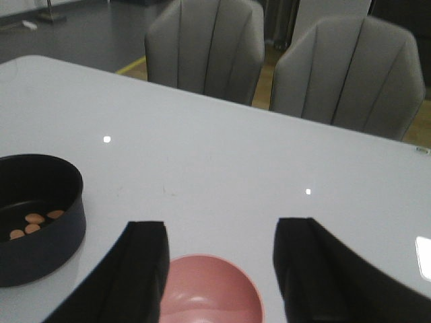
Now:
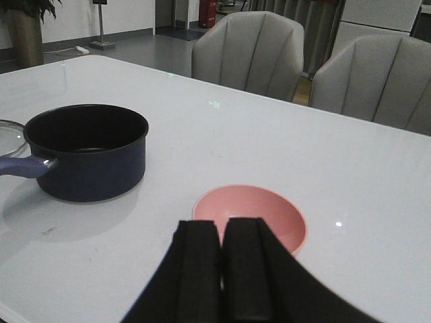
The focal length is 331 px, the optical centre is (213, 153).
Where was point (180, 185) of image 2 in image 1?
hidden
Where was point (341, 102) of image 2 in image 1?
[305, 90]
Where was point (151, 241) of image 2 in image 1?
out of view
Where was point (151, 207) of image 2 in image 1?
hidden
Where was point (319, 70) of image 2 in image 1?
[280, 59]
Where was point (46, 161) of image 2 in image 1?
out of view
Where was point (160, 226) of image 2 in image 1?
hidden
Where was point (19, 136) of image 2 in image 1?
out of view
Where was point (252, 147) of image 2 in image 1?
[209, 176]
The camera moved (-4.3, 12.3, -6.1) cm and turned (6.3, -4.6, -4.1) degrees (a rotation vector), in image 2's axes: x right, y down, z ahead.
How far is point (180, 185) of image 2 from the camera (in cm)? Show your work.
Same point in image 1: hidden, so can't triangulate
Estimated depth: about 53.3 cm
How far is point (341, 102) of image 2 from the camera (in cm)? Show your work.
Same point in image 1: (305, 90)
Lens distortion: small
Without the rotation = (305, 90) rotated by (-6.3, 4.6, 4.1) degrees = (336, 134)
Shift in y = 134 - 102 = 32 px
Pixels from centre = 134 - 153 = -19 px
Depth = (focal length * move down - pixels from centre * move ahead) / shift = (331 * 12.3 - (-19) * (-6.1)) / 32 = (4071.3 - 115.9) / 32 = 3955.4 / 32 = 123.6 cm
